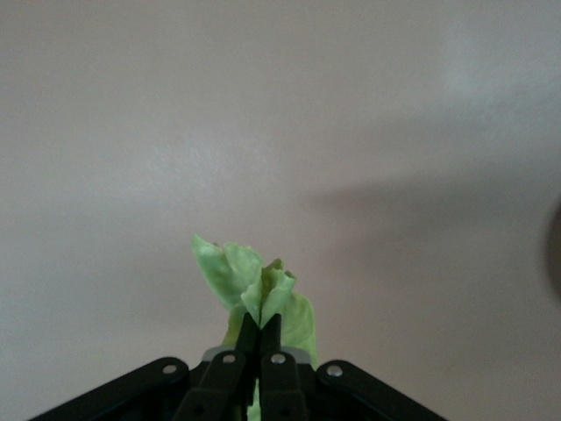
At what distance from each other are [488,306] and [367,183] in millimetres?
193

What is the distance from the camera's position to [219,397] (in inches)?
3.54

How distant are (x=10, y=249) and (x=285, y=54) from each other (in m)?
0.40

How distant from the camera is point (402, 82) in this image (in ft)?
1.11

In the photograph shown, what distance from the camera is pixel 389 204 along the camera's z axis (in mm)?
361

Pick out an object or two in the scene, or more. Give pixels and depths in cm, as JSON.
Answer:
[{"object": "lettuce leaf", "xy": [253, 290], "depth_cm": 14.9}]

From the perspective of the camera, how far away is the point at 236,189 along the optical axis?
0.37m

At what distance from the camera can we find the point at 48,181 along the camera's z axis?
39.1 centimetres

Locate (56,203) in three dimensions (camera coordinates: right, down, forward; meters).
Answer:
(-0.266, -0.013, 0.395)

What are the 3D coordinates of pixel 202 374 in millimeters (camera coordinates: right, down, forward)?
(-27, 54, 114)

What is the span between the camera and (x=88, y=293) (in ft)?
1.36

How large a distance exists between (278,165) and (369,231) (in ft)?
0.40

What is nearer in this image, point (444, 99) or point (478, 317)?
point (444, 99)

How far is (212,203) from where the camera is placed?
1.241 ft

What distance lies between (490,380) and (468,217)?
19.6cm

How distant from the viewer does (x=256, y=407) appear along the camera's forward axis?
136 mm

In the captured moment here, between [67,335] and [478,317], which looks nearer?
[478,317]

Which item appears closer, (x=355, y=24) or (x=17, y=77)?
(x=355, y=24)
